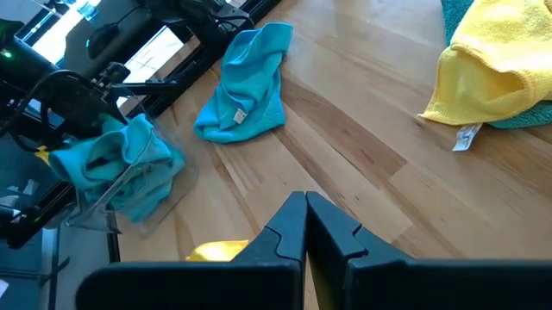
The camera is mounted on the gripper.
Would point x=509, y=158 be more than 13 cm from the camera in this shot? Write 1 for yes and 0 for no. 1
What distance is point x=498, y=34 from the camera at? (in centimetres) 27.0
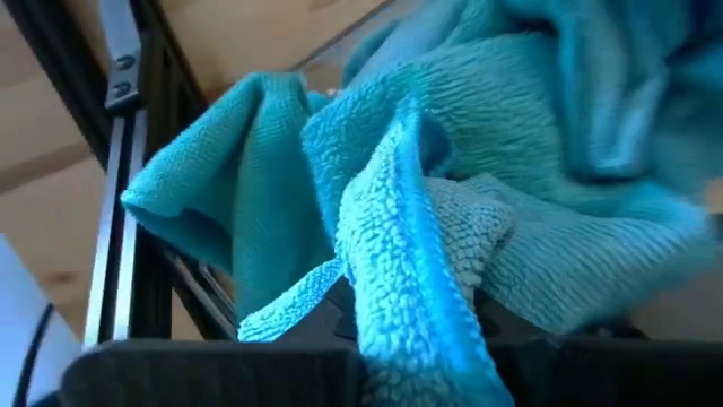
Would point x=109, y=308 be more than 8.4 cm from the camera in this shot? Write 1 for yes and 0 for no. 1
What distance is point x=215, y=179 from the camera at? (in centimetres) 13.3
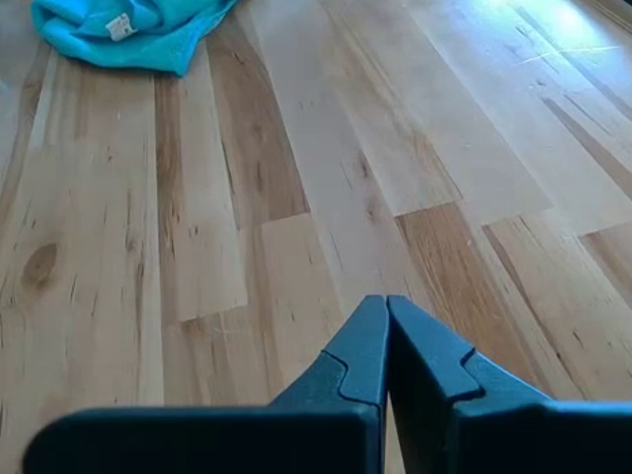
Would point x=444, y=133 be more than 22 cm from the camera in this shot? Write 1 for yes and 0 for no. 1
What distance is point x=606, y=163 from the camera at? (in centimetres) 25.8
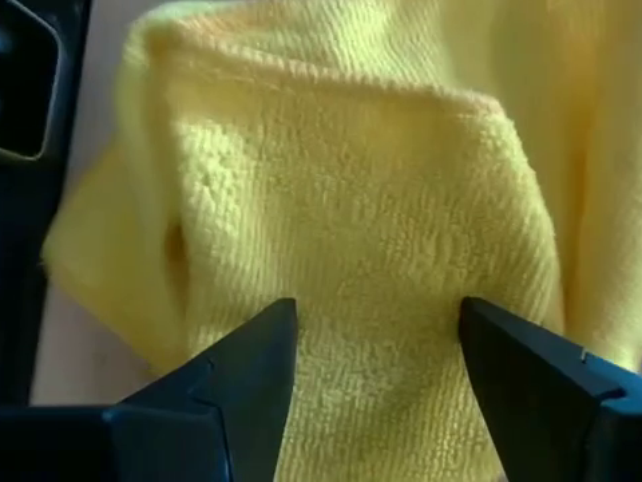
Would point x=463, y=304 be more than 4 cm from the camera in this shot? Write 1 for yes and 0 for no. 1
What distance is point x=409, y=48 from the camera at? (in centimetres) 11.0
